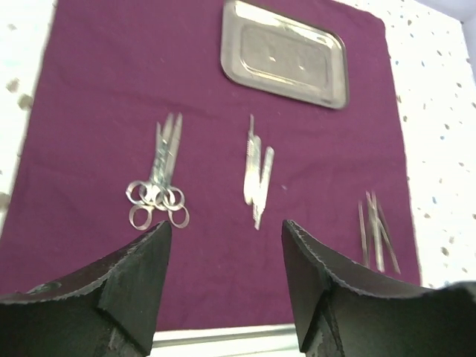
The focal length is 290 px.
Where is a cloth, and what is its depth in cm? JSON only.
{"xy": [128, 62], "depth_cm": 39.4}
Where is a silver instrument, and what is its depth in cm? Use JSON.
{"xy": [158, 193], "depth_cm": 36.3}
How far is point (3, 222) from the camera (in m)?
0.297
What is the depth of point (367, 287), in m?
0.071
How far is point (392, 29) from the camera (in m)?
0.659
